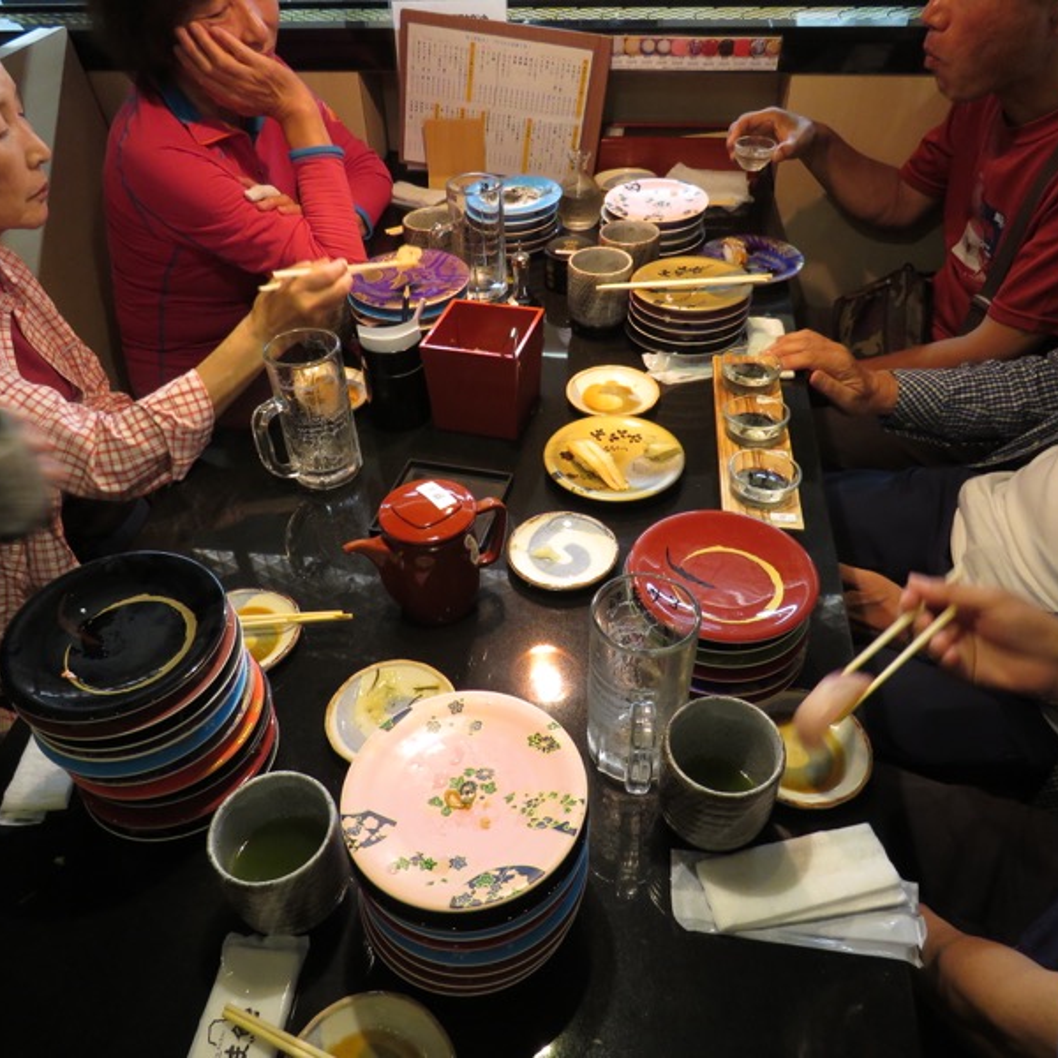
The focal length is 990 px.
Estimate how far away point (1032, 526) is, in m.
0.985
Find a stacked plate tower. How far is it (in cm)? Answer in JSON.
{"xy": [468, 840], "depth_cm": 56.4}
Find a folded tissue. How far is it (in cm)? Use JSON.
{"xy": [803, 894], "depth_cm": 59.9}
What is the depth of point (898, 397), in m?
1.105
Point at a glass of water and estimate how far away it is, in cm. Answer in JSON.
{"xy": [637, 672], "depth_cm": 64.6}
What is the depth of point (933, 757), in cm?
88.8
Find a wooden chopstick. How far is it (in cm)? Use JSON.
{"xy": [686, 283], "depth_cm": 107.6}
